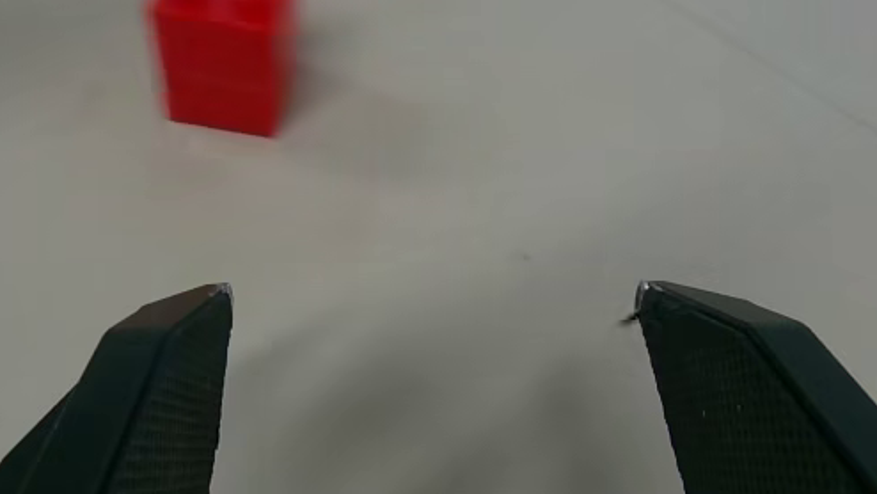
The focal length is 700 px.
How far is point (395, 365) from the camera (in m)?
0.145
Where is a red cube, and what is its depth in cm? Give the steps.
Position in the image: (222, 7)
Opposite edges: (149, 17), (293, 41)
Span in pixels = √((293 - 149)² + (41 - 17)²) = 146 px
Physical span ≈ 3.4 cm
Depth = focal length × physical span / span in pixels = 700 × 3.4 / 146 = 16.3 cm
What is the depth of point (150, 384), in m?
0.069
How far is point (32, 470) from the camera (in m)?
0.061
